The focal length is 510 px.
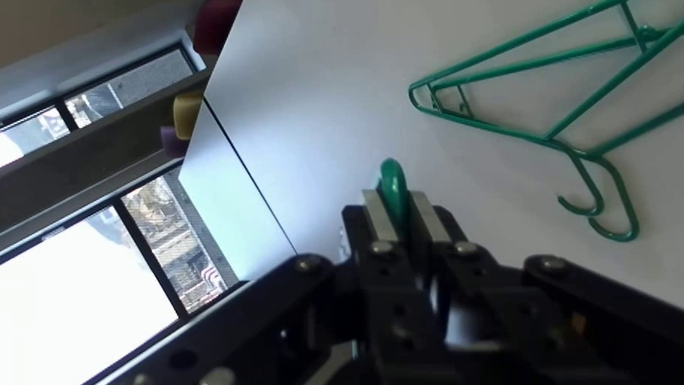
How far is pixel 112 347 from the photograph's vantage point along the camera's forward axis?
3437 millimetres

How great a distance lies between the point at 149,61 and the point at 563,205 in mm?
3599

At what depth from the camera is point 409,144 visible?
874mm

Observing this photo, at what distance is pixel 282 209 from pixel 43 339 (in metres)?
2.549

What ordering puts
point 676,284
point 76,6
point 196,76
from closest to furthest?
1. point 676,284
2. point 76,6
3. point 196,76

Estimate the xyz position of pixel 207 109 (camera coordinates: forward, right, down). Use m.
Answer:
(1.788, -0.484, -0.295)

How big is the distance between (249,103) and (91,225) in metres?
2.528

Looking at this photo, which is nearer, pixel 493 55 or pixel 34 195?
pixel 493 55

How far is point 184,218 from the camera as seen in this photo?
3661 mm

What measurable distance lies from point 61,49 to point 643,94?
306.9 cm

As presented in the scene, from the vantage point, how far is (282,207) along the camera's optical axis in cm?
164.8

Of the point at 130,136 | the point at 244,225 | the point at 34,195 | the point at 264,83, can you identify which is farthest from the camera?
the point at 130,136

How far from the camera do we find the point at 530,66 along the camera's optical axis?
0.591 m

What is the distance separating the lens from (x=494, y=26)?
0.604m

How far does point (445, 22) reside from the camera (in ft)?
2.167

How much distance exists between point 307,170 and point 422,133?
1.720ft

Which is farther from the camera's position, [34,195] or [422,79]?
[34,195]

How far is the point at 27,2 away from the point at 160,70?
1.110 m

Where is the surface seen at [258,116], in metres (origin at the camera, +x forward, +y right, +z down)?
(1.391, -0.233, -0.209)

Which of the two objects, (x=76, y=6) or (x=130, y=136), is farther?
(x=130, y=136)

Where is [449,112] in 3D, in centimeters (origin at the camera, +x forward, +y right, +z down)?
(74.5, 15.1, -11.5)

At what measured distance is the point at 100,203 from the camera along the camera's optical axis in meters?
3.357

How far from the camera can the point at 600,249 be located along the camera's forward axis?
66.5cm
